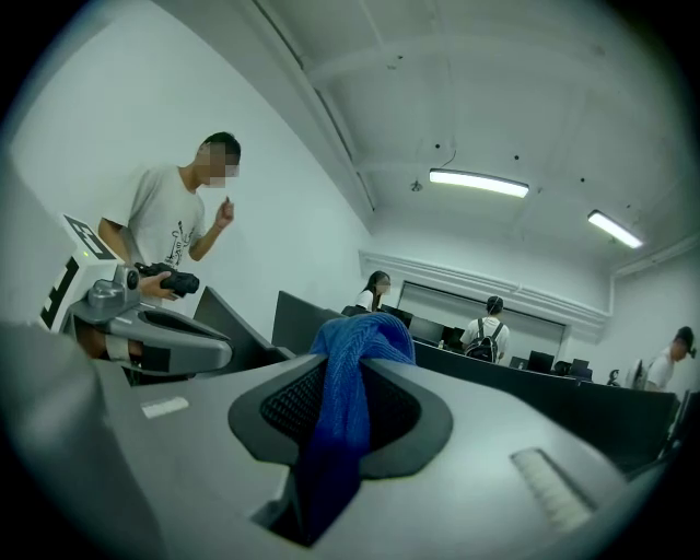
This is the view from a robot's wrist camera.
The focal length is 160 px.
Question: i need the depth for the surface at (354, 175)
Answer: 265.6 centimetres.

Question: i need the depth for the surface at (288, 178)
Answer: 141.8 centimetres.

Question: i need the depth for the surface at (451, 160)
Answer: 175.3 centimetres.

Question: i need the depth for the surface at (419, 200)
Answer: 290.3 centimetres.

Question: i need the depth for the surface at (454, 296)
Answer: 275.1 centimetres.

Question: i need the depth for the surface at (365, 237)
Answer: 327.8 centimetres.

